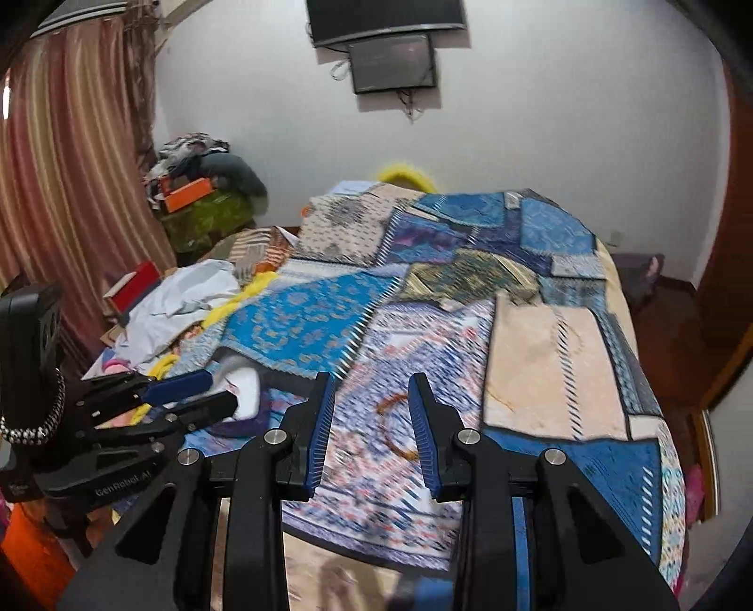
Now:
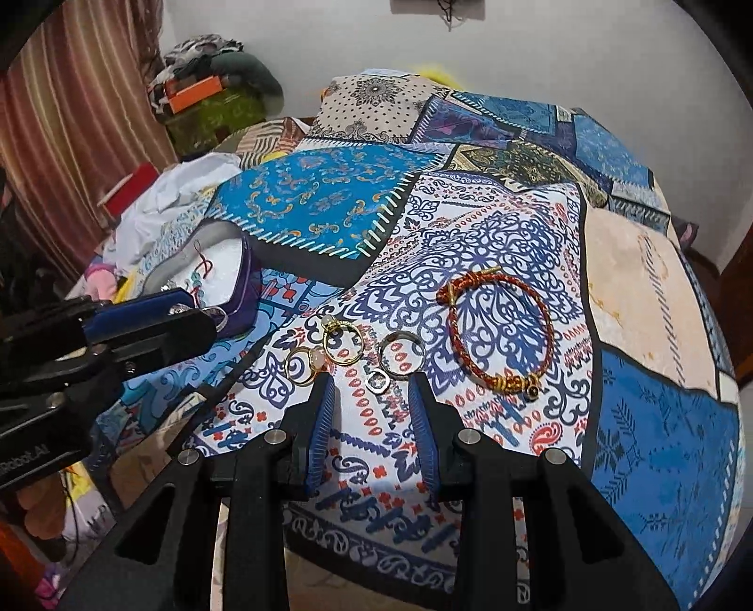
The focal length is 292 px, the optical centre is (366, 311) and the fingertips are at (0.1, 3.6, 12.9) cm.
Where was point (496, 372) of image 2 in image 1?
[409, 449]
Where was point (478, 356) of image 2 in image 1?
[399, 441]
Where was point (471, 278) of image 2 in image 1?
[395, 398]
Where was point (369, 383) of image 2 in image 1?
[337, 457]
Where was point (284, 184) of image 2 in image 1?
[279, 320]
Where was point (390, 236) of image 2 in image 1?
[355, 363]
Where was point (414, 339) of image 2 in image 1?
[362, 434]
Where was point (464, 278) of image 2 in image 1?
[391, 398]
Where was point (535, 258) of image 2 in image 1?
[441, 376]
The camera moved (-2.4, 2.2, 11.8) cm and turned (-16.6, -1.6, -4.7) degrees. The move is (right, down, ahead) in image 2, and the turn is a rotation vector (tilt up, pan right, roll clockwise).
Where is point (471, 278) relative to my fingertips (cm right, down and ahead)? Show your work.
Same point in image 1: (395, 398)
Lens distortion: small
Without the rotation = (395, 398) rotated by (16.6, 1.6, 4.7) degrees = (398, 313)
Disparity in x = 398 - 471 = -73 px
Pixels from centre = 398 - 366 = 32 px
Depth = (focal length · move right - pixels from centre · move ahead) / disparity = (292 · (-2.4) - 32 · 11.8) / (-73) = (-700.8 - 377.6) / (-73) = -1078.4 / (-73) = 14.8 cm
Right of the camera ≈ 5.6 cm
Down from the camera ≈ -1.8 cm
Offset = (right, down, depth) - fingertips = (5.6, -1.8, 14.8) - (0.1, 3.6, 12.9) = (5.5, -5.4, 1.9) cm
Would the fingertips close on that exact spot? no
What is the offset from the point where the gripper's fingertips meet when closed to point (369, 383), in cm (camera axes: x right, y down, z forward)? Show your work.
Same point in image 1: (337, 457)
Lens distortion: too large to triangulate
Depth by eye ≈ 12.7 cm
Right of the camera = (x - centre x) · depth / focal length = (369 - 366) · 12.7 / 292 = 0.1 cm
Down from the camera = (y - centre y) · depth / focal length = (383 - 311) · 12.7 / 292 = 3.1 cm
Offset = (right, down, depth) - fingertips = (0.1, 3.1, 12.7) - (0.1, 3.6, 12.9) = (0.0, -0.5, -0.2) cm
Would the fingertips close on that exact spot? yes
